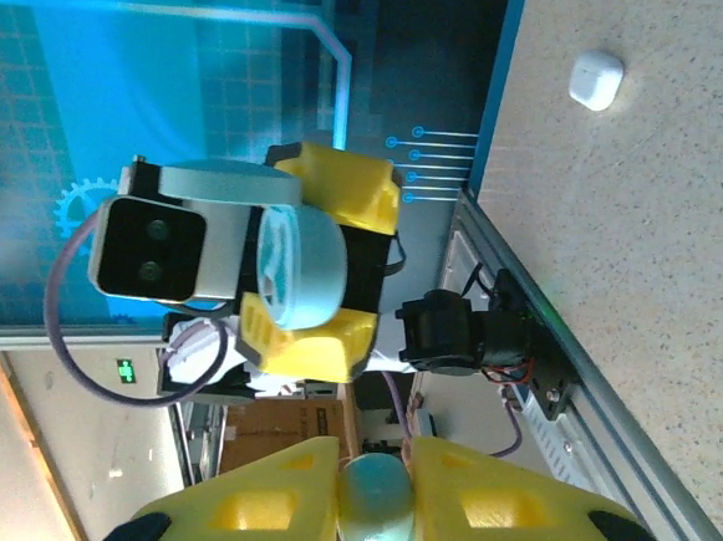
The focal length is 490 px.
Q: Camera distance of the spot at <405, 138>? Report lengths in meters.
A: 0.753
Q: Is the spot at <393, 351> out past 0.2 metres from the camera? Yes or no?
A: yes
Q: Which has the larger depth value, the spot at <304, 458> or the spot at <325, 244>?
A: spot at <325, 244>
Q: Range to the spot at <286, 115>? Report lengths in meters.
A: 0.714
